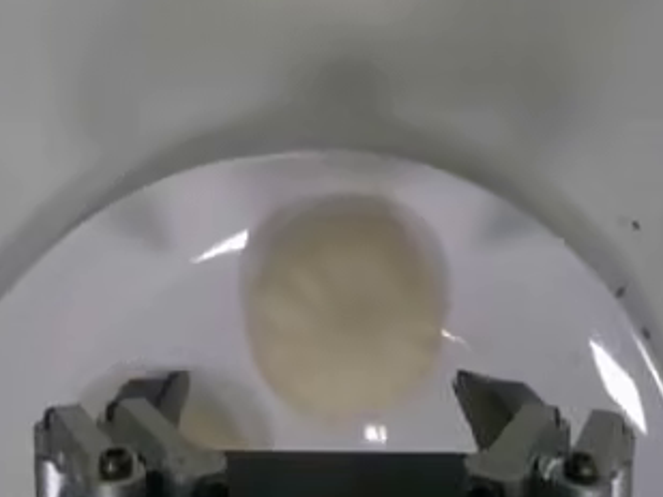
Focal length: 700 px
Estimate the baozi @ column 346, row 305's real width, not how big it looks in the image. 85 millimeters
